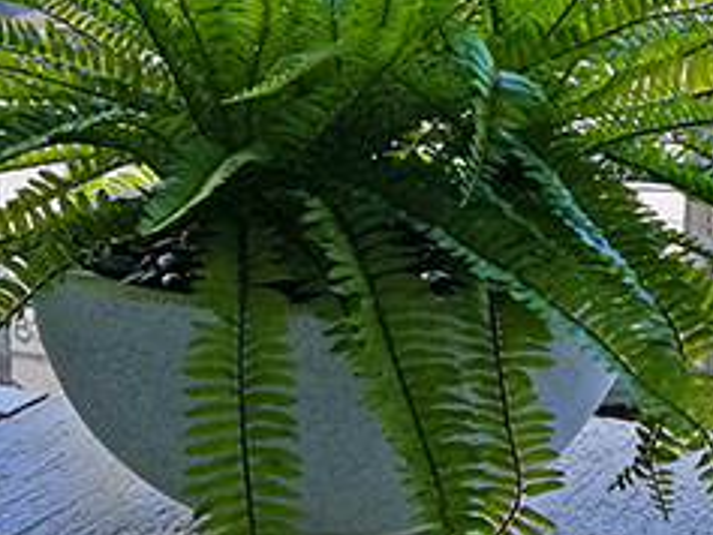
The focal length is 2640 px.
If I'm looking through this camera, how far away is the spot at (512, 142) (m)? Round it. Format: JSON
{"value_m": 1.5}
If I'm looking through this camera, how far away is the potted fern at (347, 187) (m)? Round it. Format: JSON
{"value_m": 1.5}
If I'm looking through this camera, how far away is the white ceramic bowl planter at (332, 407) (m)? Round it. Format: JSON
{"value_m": 1.6}
